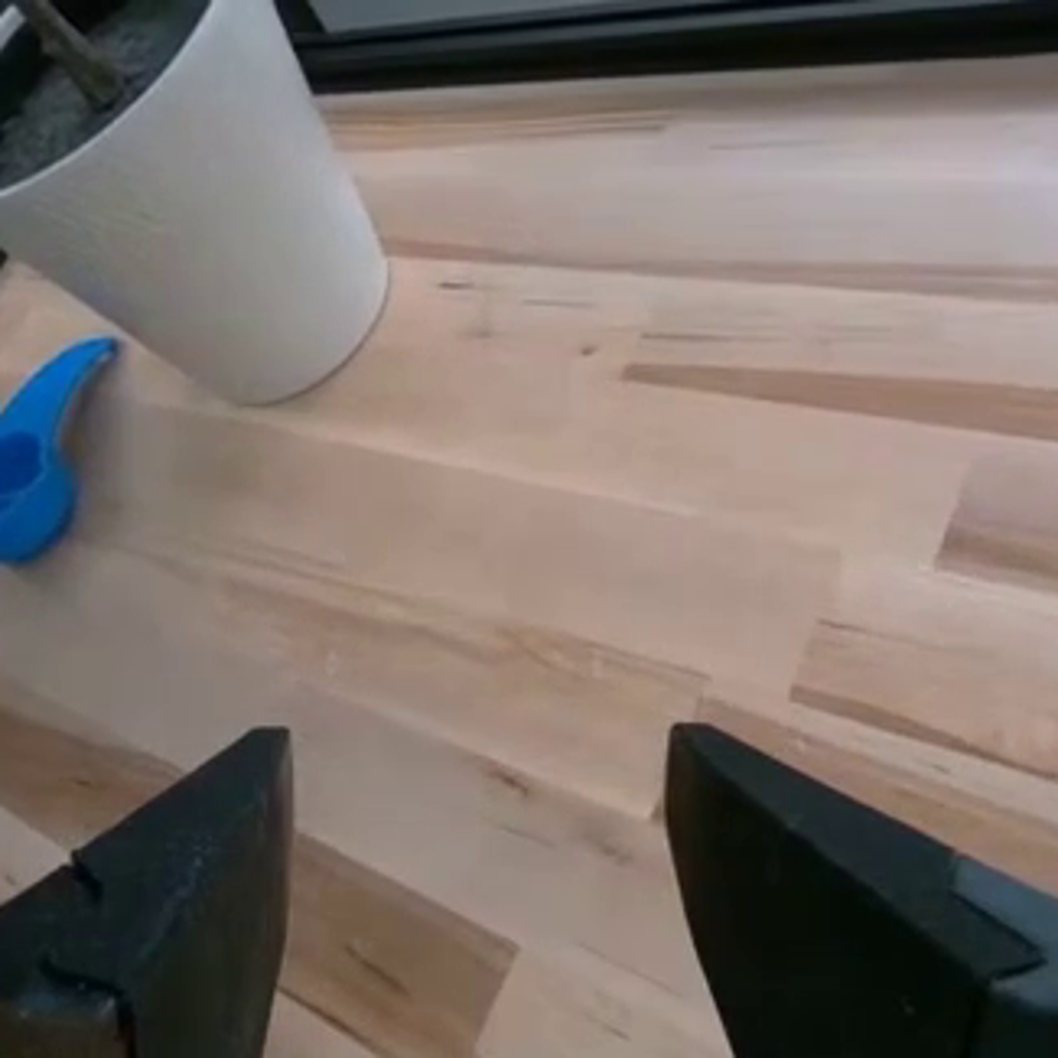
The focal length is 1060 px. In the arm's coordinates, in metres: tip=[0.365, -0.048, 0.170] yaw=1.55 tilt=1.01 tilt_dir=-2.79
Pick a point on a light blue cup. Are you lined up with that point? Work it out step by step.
Light blue cup: at (17, 463)
Where the gripper would land if it went straight down: (831, 1026)
Gap right in the picture ~ -0.284 m
Gap up in the picture ~ 0.247 m
Picture right, in the arm's axes = (cos(yaw), sin(yaw)) = (cos(1.55), sin(1.55)) = (0.021, 1.000)
Picture up, in the arm's axes = (-sin(yaw), cos(yaw)) = (-1.000, 0.021)
Move = gap right * picture right + gap up * picture up = -0.284 * (0.021, 1.000) + 0.247 * (-1.000, 0.021) = (-0.253, -0.279) m
Target = tip + move = (0.365, -0.048) + (-0.253, -0.279) = (0.112, -0.327) m
Distance to move = sqrt((-0.253)**2 + (-0.279)**2) = 0.377 m
Lined up (within 0.02 m)? 0.377 >= 0.02, so no
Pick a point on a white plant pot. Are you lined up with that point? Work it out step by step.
White plant pot: at (170, 177)
Where the gripper would land if it went straight down: (831, 1026)
Gap right in the picture ~ -0.124 m
Gap up in the picture ~ 0.238 m
Picture right, in the arm's axes = (cos(yaw), sin(yaw)) = (cos(1.55), sin(1.55)) = (0.021, 1.000)
Picture up, in the arm's axes = (-sin(yaw), cos(yaw)) = (-1.000, 0.021)
Move = gap right * picture right + gap up * picture up = -0.124 * (0.021, 1.000) + 0.238 * (-1.000, 0.021) = (-0.241, -0.119) m
Target = tip + move = (0.365, -0.048) + (-0.241, -0.119) = (0.124, -0.167) m
Distance to move = sqrt((-0.241)**2 + (-0.119)**2) = 0.269 m
Lined up (within 0.02 m)? 0.269 >= 0.02, so no
